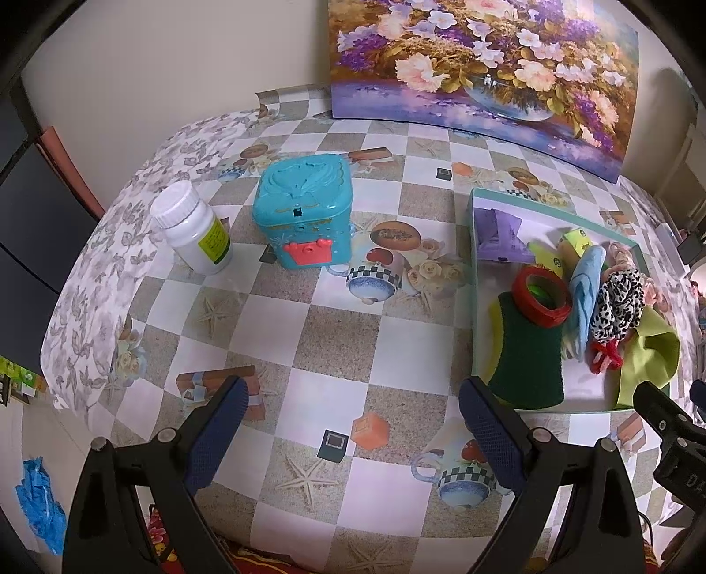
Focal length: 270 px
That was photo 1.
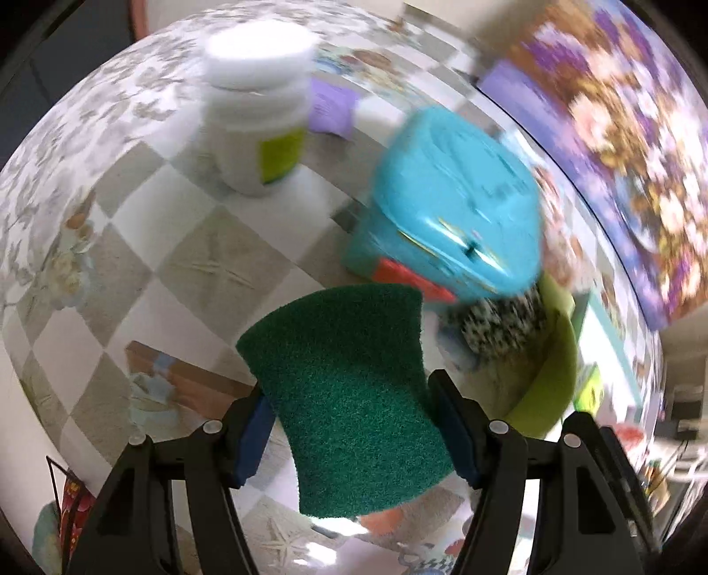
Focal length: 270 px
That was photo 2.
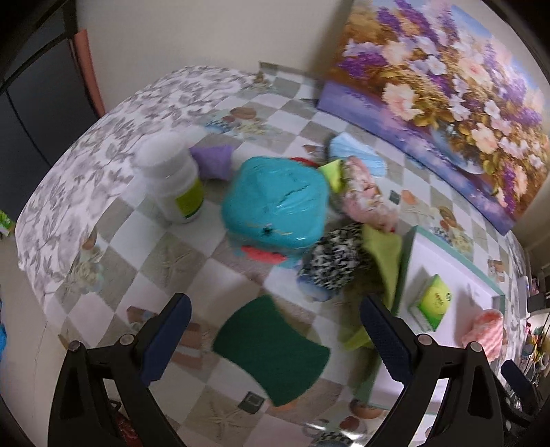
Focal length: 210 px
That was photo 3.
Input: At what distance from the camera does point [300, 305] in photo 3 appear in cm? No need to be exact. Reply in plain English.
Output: Point [300, 305] in photo 3 sits about 22 centimetres away.
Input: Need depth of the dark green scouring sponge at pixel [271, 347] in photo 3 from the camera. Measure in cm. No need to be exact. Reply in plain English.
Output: Approximately 17 centimetres.
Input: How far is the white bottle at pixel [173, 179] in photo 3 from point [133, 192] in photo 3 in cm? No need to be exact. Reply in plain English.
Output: About 14 centimetres apart.
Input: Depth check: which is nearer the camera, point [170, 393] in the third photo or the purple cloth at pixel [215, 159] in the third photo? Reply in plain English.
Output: Point [170, 393] in the third photo is closer.
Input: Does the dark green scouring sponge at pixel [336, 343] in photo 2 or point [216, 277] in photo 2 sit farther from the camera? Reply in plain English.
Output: That would be point [216, 277] in photo 2.
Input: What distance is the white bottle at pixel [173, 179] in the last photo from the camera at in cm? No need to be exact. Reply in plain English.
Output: It's 18 centimetres away.
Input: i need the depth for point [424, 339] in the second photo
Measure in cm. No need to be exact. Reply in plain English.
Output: 17 centimetres or so.
